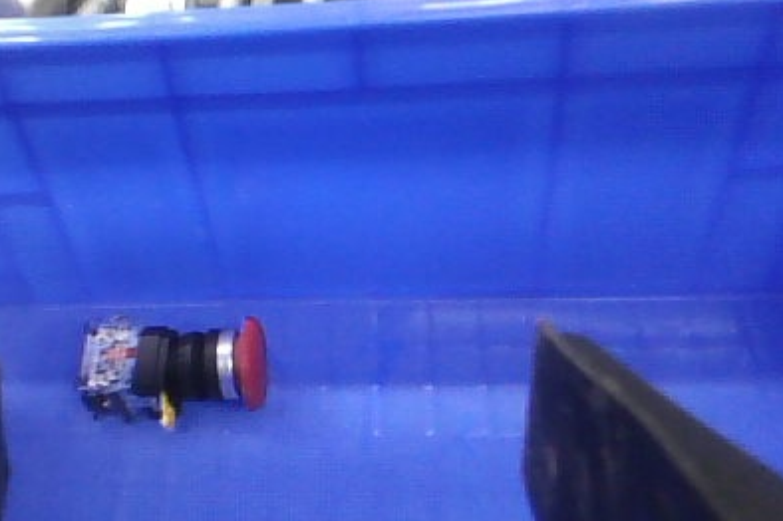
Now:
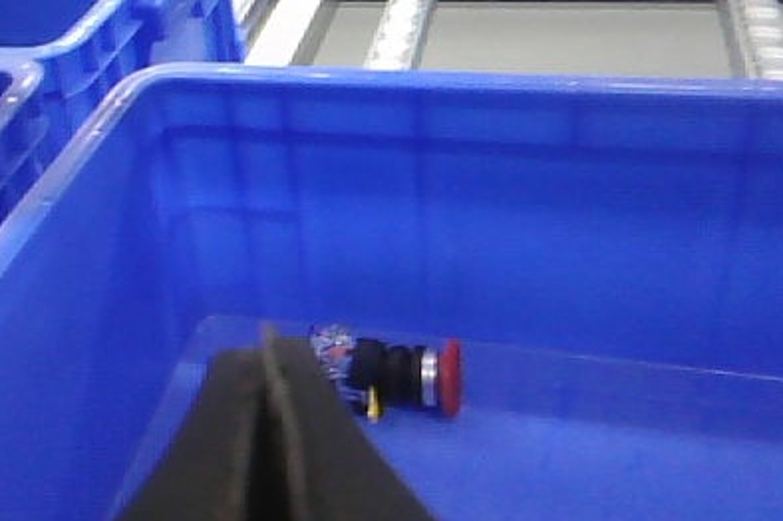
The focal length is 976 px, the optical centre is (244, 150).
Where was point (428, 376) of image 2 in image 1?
[225, 367]
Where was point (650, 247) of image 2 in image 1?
[462, 186]
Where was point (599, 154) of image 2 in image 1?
[391, 94]
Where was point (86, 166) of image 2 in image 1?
out of view
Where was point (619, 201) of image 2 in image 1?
[420, 143]
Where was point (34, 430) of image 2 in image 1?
out of view
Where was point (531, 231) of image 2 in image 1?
[325, 183]
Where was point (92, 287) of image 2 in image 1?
out of view
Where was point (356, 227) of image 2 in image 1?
[121, 200]
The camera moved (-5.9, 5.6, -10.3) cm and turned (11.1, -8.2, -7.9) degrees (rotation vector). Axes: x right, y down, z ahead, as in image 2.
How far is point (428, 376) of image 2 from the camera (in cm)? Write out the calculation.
Same point in image 1: (225, 367)
Lens distortion: small
Without the rotation = (225, 367) rotated by (-11.1, 8.2, 7.9) degrees = (323, 583)
Shift in y = 583 - 376 = 207 px
Pixels from centre = 583 - 150 = 433 px
Depth = (focal length · move down - pixels from centre · move ahead) / shift = (976 · 5.6 - 433 · (-10.3)) / 207 = (5465.6 - (-4459.9)) / 207 = 9925.5 / 207 = 47.9 cm
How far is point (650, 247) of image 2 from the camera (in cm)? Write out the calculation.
Same point in image 1: (462, 186)
Lens distortion: small
Without the rotation = (462, 186) rotated by (-11.1, 8.2, 7.9) degrees = (602, 427)
Shift in y = 427 - 247 = 180 px
Pixels from centre = 427 - 150 = 277 px
Depth = (focal length · move down - pixels from centre · move ahead) / shift = (976 · 5.6 - 277 · (-10.3)) / 180 = (5465.6 - (-2853.1)) / 180 = 8318.7 / 180 = 46.2 cm
